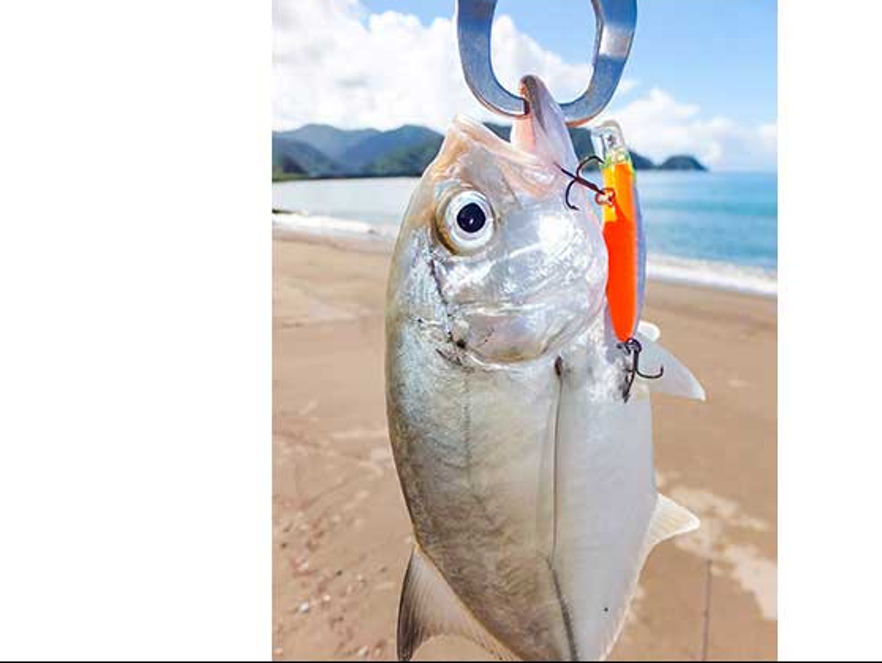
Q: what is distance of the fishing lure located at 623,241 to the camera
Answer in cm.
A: Maybe 24.1 centimetres.
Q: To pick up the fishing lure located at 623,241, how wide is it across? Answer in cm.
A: Probably around 1.1 centimetres.
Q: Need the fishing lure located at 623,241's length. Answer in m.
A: It's about 0.075 metres long.
